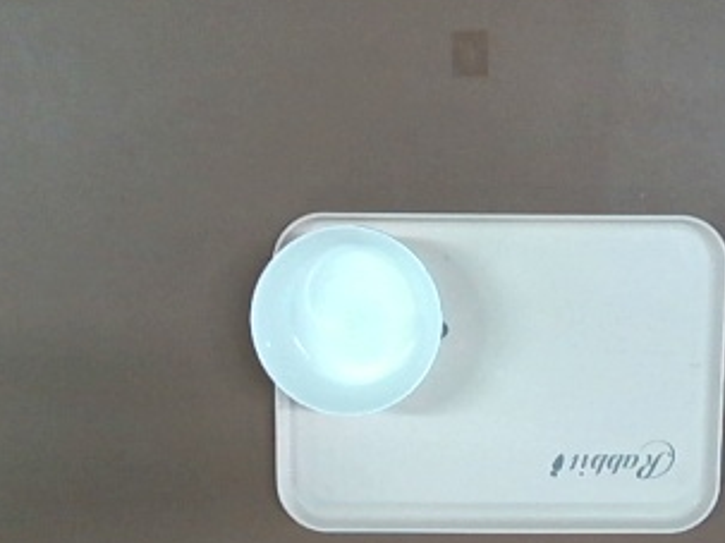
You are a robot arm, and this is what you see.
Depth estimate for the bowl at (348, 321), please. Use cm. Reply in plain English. Roughly 61.5 centimetres.
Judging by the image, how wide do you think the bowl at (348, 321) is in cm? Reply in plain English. Somewhere near 11.9 centimetres.
